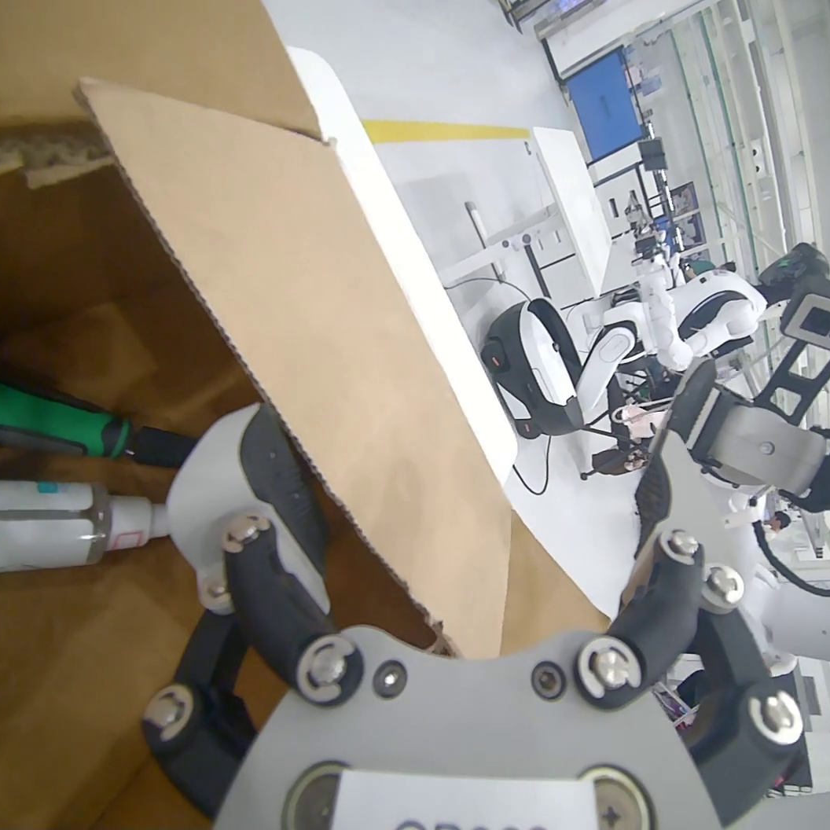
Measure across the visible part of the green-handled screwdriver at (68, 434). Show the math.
Physical size ~ 2.7 cm
Edges: (63, 453), (77, 401)
Apparent size = sqrt((77 - 63)**2 + (453 - 401)**2) = 54 px
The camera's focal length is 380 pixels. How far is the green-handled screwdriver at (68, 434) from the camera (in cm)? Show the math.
Distance from the camera = focal length * physical size / apparent size = 380 * 2.7 / 54 = 19.0 cm
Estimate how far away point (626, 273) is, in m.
2.298
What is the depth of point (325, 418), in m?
0.118
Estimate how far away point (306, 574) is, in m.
0.083
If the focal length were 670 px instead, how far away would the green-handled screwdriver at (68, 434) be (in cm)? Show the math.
Distance from the camera = focal length * physical size / apparent size = 670 * 2.7 / 54 = 33.5 cm
